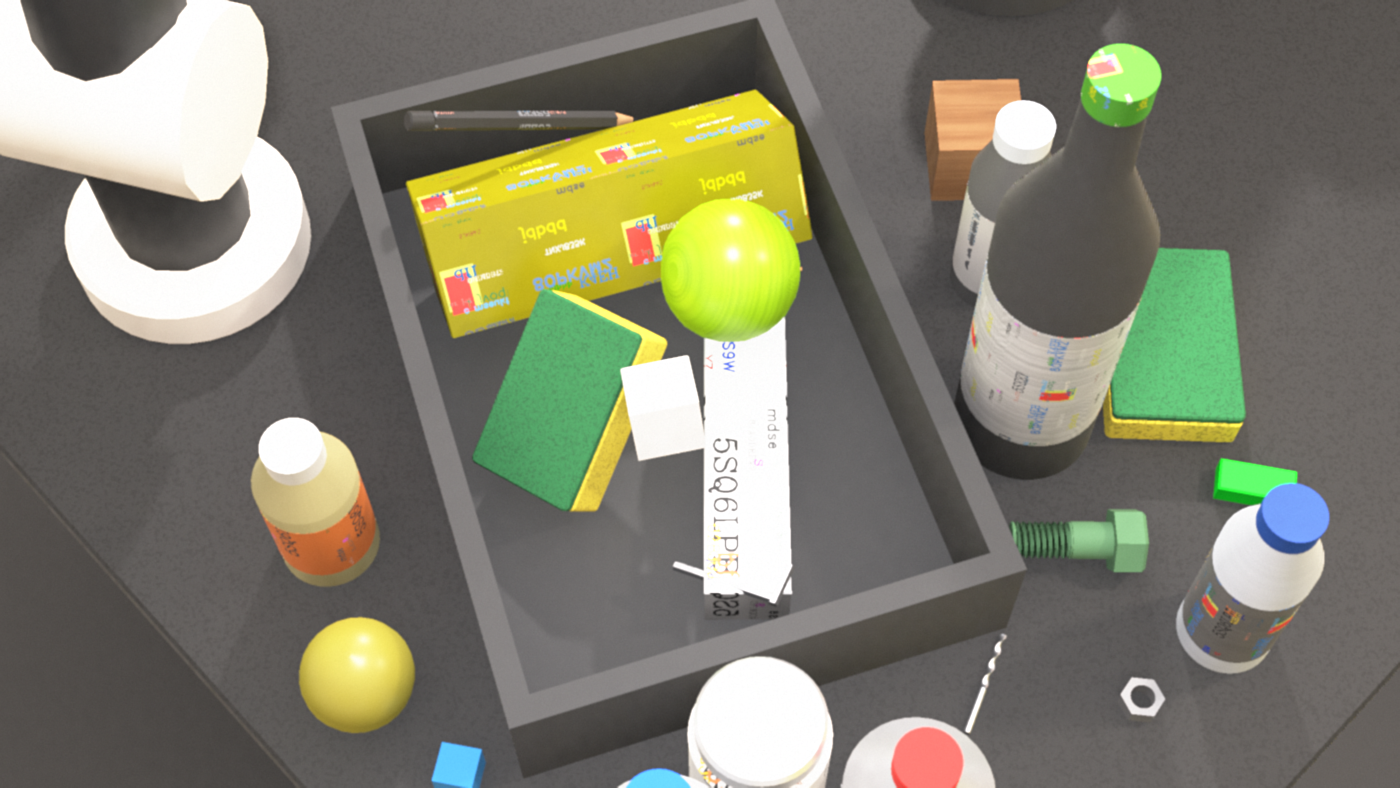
Q: Quick one: depth of the box at (597, 206)? Tell me briefly.
A: The box at (597, 206) sits about 101.7 centimeters away.
Q: Quick one: depth of the bottle at (1063, 281)? Tell me briefly.
A: The bottle at (1063, 281) sits about 86.6 centimeters away.
Q: Quick one: depth of the ball at (357, 675)? Tell me briefly.
A: The ball at (357, 675) sits about 92.3 centimeters away.
Q: Quick one: depth of the pencil at (513, 120)? Tell me briefly.
A: The pencil at (513, 120) sits about 103.9 centimeters away.
